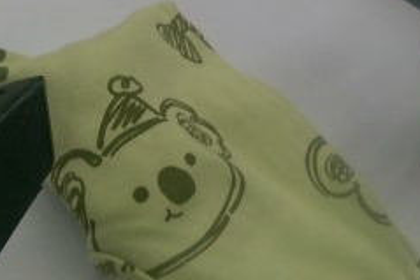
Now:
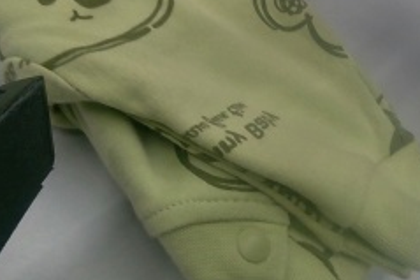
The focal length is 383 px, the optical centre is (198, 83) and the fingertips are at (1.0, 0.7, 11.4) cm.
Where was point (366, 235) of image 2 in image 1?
out of view
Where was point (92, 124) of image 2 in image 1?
out of view
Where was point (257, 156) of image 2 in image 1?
out of view
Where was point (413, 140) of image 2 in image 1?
out of view
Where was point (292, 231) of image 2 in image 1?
out of view
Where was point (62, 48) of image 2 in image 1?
[164, 256]
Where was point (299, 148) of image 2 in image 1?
out of view
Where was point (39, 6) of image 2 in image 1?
[135, 203]
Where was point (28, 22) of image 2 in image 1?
[128, 221]
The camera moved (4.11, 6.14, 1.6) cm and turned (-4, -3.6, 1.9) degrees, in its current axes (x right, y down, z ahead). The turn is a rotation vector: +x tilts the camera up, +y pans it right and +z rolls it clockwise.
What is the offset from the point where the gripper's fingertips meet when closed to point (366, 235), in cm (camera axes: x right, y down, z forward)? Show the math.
Match in image 1: out of view, so can't triangulate
Estimated depth ≈ 12.0 cm
Right of the camera = (x − centre x) × depth / focal length = (366 − 198) × 12.0 / 383 = 5.3 cm
Down from the camera = (y − centre y) × depth / focal length = (235 − 83) × 12.0 / 383 = 4.8 cm
Offset = (right, down, depth) − fingertips = (5.3, 4.8, 12.0) − (1.0, 0.7, 11.4) = (4.3, 4.1, 0.6) cm
Is that point where the fingertips would close? no
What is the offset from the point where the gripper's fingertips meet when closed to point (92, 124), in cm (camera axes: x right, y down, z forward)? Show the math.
Match in image 1: out of view, so can't triangulate
Estimated depth ≈ 12.2 cm
Right of the camera = (x − centre x) × depth / focal length = (92 − 198) × 12.2 / 383 = -3.4 cm
Down from the camera = (y − centre y) × depth / focal length = (124 − 83) × 12.2 / 383 = 1.3 cm
Offset = (right, down, depth) − fingertips = (-3.4, 1.3, 12.2) − (1.0, 0.7, 11.4) = (-4.4, 0.6, 0.8) cm
Is that point where the fingertips would close? maybe
